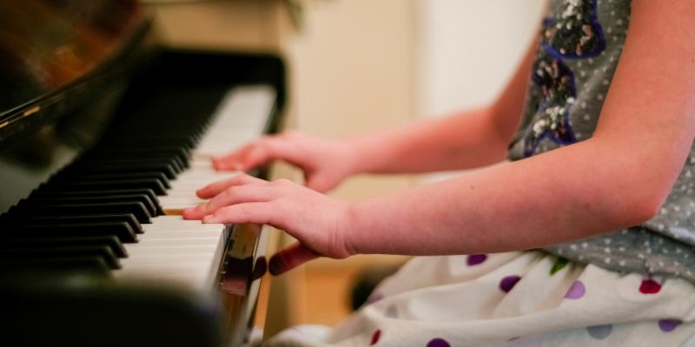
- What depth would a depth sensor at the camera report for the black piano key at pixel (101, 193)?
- That's 799mm.
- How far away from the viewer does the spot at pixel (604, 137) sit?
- It's 709mm away.
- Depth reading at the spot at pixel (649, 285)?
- It's roughly 771mm from the lens.
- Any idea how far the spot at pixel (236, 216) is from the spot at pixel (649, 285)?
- 291mm or so.
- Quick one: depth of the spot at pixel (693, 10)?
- Approximately 698mm.
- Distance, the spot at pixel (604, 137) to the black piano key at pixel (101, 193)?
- Roughly 356mm.
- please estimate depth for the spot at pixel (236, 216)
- 730mm or so.
